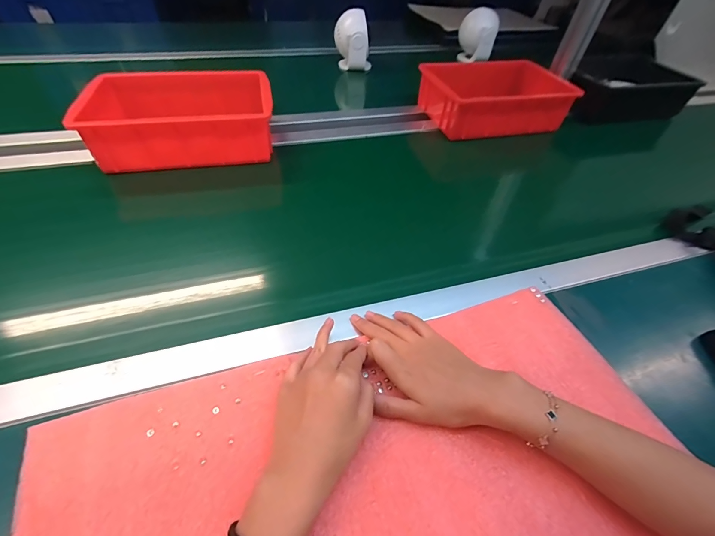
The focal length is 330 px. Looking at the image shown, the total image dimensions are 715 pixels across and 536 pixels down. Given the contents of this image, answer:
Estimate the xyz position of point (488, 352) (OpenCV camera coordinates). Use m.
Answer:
(0.139, 0.089, 0.347)

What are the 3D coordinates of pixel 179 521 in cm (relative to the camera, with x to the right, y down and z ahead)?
(-13.3, 18.9, 24.4)

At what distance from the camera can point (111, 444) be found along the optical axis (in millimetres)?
270

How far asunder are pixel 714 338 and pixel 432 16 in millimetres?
1421

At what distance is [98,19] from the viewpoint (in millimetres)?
1933

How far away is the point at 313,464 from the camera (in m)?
0.232

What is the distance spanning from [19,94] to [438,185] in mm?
1380

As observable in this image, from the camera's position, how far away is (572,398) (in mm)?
322

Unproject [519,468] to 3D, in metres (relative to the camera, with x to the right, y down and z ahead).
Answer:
(0.137, 0.171, 0.279)

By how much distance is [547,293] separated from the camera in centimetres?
42.0

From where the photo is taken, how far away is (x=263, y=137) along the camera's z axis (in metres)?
0.557

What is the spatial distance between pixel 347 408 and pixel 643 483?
0.719 feet

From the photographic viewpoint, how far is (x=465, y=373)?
29.2 cm

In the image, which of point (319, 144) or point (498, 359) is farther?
point (319, 144)

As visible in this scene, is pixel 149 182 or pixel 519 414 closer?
pixel 519 414

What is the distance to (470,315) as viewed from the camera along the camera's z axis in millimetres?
376

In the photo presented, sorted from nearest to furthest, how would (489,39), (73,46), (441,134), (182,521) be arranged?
1. (182,521)
2. (441,134)
3. (489,39)
4. (73,46)

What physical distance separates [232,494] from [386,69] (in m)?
1.329

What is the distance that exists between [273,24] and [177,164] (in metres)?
2.161

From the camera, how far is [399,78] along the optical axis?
120.9cm

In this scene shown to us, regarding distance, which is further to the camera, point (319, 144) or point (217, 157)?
point (319, 144)

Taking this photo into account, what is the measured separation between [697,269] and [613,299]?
0.489ft

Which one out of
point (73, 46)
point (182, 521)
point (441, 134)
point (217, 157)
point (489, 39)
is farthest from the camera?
point (73, 46)
